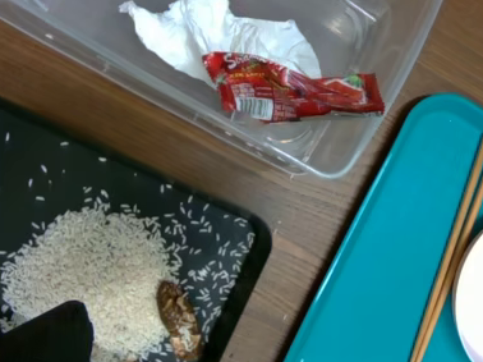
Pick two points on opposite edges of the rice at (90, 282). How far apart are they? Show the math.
Real span ≈ 12.1 cm
Edges: (14, 258), (156, 304)
Span in the image = √((156 − 14)² + (304 − 258)²) = 149 px
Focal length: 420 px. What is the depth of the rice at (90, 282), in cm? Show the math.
Distance = focal length × real span ÷ span in the image = 420 × 12.1 ÷ 149 = 34.1 cm
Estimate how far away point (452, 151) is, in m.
0.412
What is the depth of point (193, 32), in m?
0.323
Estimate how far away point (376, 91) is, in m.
0.281
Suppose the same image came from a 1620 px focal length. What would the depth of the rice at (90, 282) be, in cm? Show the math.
Distance = focal length × real span ÷ span in the image = 1620 × 12.1 ÷ 149 = 131.6 cm
